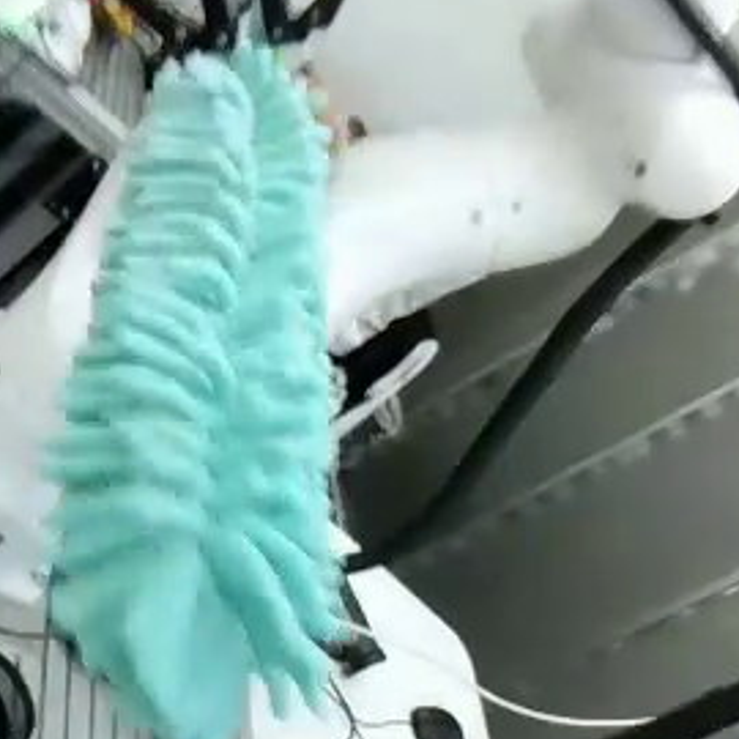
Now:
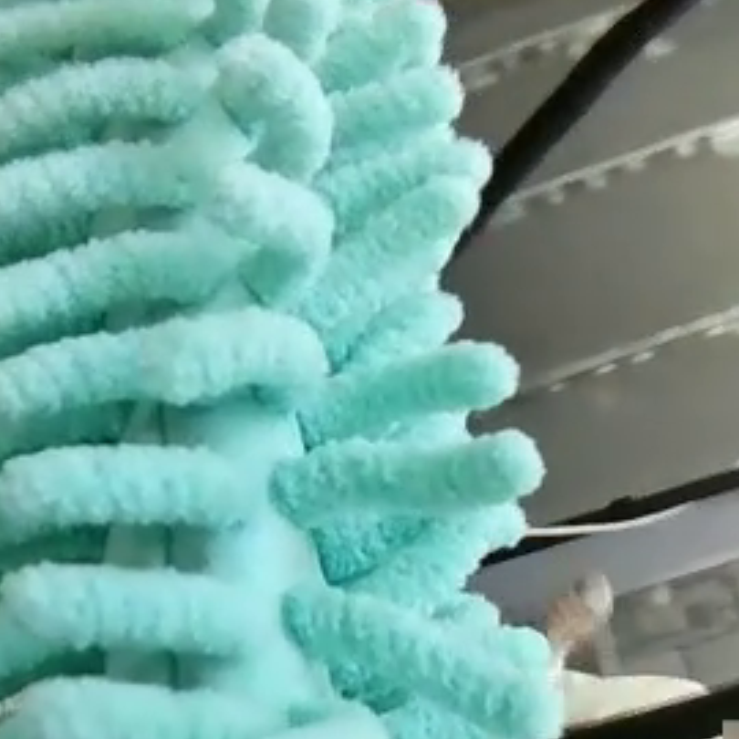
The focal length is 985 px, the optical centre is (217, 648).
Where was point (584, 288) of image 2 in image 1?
[705, 514]
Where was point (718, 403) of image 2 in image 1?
out of view
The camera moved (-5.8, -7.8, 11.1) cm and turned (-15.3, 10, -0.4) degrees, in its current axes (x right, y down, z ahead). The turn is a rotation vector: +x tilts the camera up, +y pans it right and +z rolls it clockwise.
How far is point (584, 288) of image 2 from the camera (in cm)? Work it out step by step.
In image 1: (705, 514)
Lens distortion: too large to triangulate
Depth by eye ≈ 230.7 cm
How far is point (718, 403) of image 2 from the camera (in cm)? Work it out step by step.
In image 1: out of view, so can't triangulate
Depth by eye ≈ 213.8 cm
